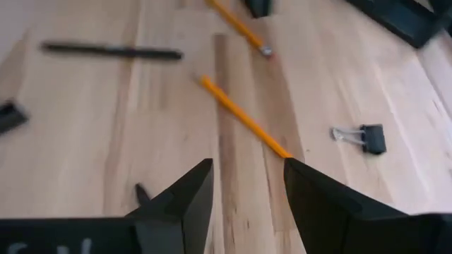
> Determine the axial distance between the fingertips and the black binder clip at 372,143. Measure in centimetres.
Roughly 12.8cm.
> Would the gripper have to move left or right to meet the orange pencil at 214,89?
I'm going with left.
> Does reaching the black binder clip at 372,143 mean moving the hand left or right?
Hmm, right.
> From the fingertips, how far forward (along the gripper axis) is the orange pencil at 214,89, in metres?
0.143m.
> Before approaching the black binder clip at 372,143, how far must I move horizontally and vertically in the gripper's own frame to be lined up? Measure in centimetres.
Move the gripper 14.3cm right and 4.7cm down.
